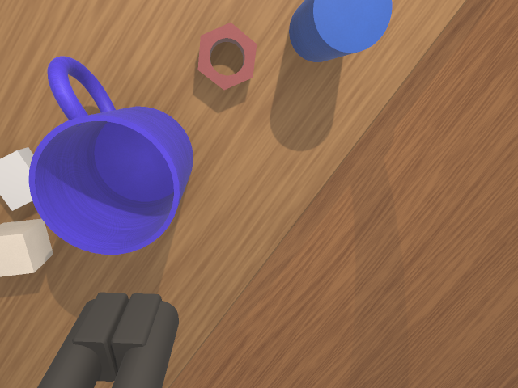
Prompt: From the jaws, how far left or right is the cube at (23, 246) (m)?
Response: 0.140 metres left or so.

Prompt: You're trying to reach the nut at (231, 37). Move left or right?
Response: The nut at (231, 37)? right.

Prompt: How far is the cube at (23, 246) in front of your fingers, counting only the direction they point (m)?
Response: That'd be 0.140 metres.

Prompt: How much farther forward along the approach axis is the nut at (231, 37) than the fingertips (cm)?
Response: Roughly 19.9 centimetres ahead of the tips.

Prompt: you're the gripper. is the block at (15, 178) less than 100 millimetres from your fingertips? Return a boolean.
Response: False

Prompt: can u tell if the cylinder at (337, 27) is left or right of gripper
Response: The cylinder at (337, 27)? right.

